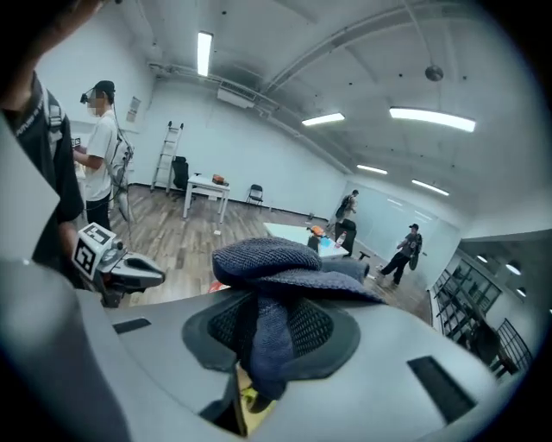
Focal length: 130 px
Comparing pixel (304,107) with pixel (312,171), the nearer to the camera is pixel (304,107).
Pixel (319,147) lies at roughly 4.3 m from the camera.
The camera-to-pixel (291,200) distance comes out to 5.3 m.
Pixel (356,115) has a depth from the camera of 2.7 m.
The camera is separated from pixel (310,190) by 5.5 m.
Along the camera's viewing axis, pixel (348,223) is 2.3 m out.
